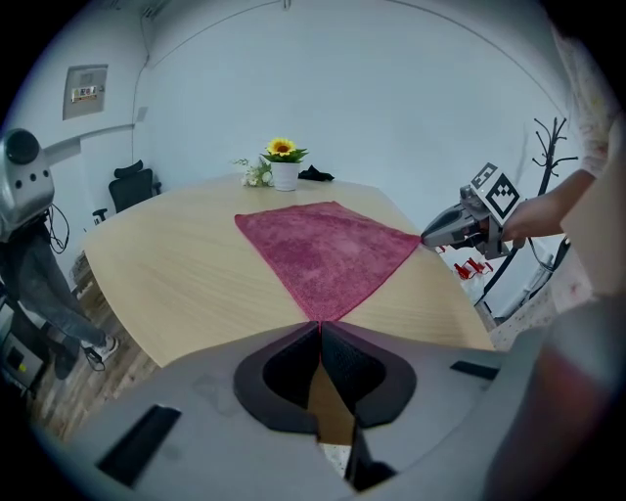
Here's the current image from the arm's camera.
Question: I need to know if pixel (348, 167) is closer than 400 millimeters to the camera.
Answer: No

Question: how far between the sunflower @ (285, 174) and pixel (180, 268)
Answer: Straight line: 423 millimeters.

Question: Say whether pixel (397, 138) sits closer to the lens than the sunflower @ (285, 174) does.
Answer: No

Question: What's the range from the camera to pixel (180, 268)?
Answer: About 147 millimeters from the camera.

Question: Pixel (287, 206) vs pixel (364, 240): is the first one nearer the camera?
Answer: No

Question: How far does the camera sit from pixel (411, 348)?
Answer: 60 millimeters, roughly.

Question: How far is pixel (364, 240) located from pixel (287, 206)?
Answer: They're about 211 millimeters apart.

